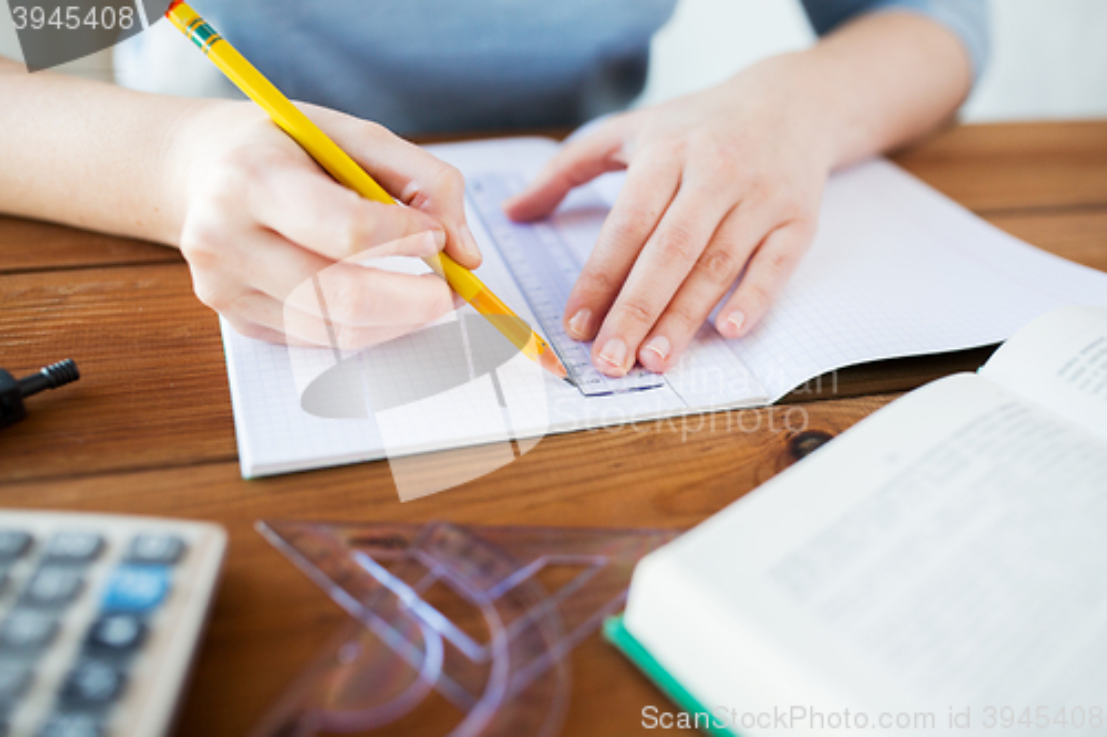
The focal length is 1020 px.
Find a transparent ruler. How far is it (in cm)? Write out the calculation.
Pixel: (547, 282)
Edges: (481, 175), (614, 392)
Apparent size = √((614 - 481)² + (392 - 175)²) = 255 px
Physical size ≈ 11.5 cm
Depth = focal length × physical size / apparent size = 1020 × 11.5 / 255 = 46.0 cm
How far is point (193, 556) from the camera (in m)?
0.290
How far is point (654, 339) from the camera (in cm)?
40.8
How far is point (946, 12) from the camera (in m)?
0.642
